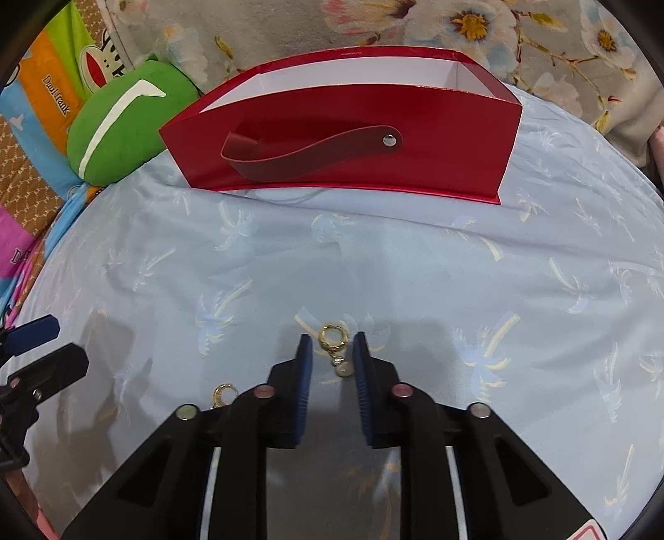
Which is nearest the camera out of the spot at x=263, y=202 and the spot at x=289, y=313? Answer in a sentence.

It's the spot at x=289, y=313.

Which is nearest the camera out of the spot at x=192, y=194 and the spot at x=238, y=350? Answer in a sentence.

It's the spot at x=238, y=350.

Which is nearest the camera out of the spot at x=524, y=282 and the spot at x=415, y=180? Answer in a sentence.

It's the spot at x=524, y=282.

does the spot at x=475, y=146 sit further than 6.2 cm away from the lens
Yes or no?

yes

distance the spot at x=524, y=282 and the spot at x=263, y=202
(Unit: cm) Answer in a sentence.

The distance is about 19.9 cm.

